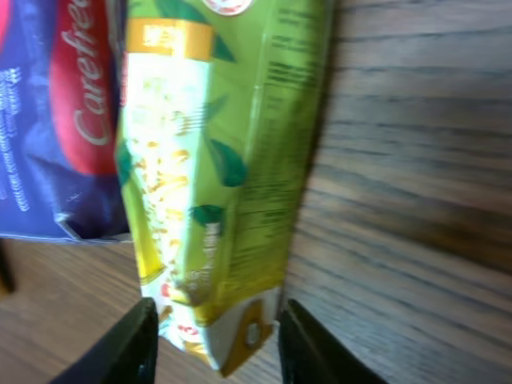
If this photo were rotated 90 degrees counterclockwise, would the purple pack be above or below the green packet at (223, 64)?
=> Below.
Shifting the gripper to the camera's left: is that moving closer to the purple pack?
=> Yes.
